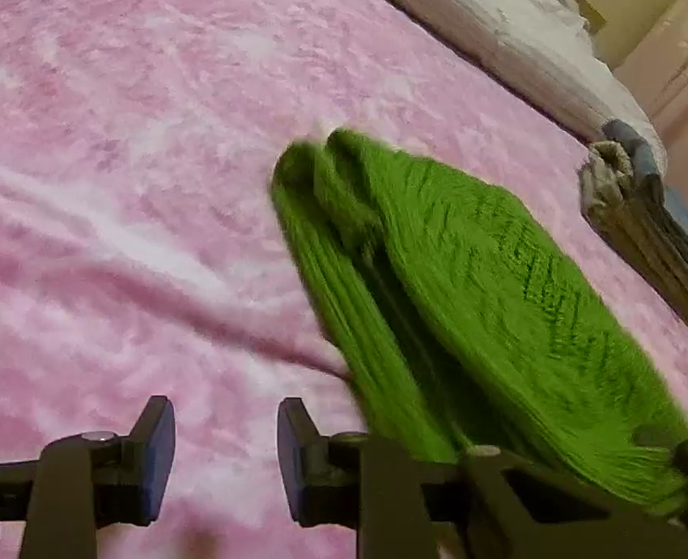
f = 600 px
I need to know: is the spot at (341, 239) over 19 centimeters from the camera?
1. No 2. Yes

2

the depth at the spot at (541, 111)?
1. 287 centimeters 2. 204 centimeters 3. 104 centimeters 4. 146 centimeters

3

The spot at (191, 40) — depth?
1. 43 centimeters 2. 172 centimeters 3. 86 centimeters 4. 345 centimeters

1

